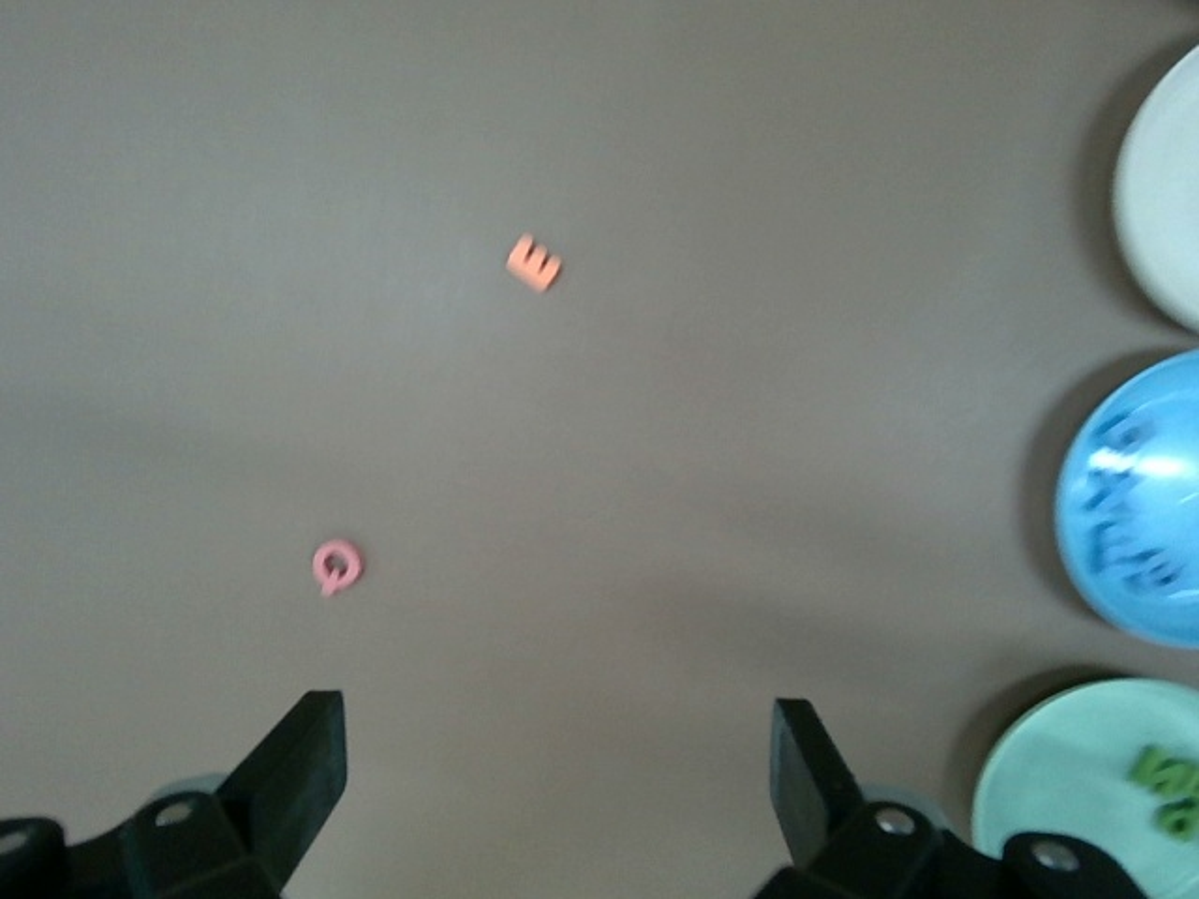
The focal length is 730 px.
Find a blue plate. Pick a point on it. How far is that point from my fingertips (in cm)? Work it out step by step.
Where the fingertips would meet: pixel (559, 732), depth ~ 16.4 cm
Blue plate: pixel (1130, 472), depth ~ 48.8 cm
Forward = object depth - fingertip depth = 48.8 - 16.4 = 32.4 cm
Right of the fingertips ~ 36.6 cm
Down from the fingertips ~ -5.2 cm
Straight-line distance = sqrt(forward**2 + right**2 + down**2) = sqrt(32.4**2 + 36.6**2 + (-5.2)**2) = 49.2 cm
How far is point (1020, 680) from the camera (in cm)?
51.1
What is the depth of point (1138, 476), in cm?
48.8
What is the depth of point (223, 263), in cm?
49.3
